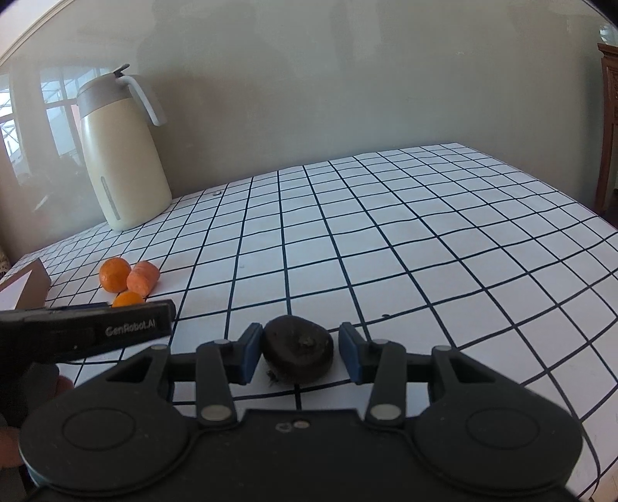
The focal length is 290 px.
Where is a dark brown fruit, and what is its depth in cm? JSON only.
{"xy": [297, 347], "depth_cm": 12.6}
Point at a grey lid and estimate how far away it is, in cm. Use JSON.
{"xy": [104, 89], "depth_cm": 30.6}
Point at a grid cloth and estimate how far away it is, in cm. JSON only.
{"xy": [438, 245], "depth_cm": 22.8}
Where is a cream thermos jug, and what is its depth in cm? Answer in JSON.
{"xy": [123, 164], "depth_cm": 36.7}
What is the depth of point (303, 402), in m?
0.137
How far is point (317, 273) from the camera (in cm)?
23.1
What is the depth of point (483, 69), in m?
0.415
